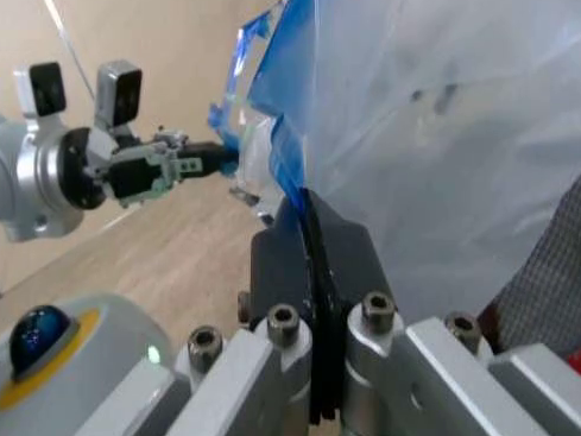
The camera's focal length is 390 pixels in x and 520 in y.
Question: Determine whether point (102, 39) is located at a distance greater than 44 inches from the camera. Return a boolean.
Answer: True

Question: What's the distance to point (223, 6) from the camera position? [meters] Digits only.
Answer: 2.122

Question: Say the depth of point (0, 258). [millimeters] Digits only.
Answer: 2414

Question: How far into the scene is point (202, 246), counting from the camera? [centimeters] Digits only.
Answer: 119.8

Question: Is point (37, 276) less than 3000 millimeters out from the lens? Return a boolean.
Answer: True

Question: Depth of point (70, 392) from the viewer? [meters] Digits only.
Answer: 0.238

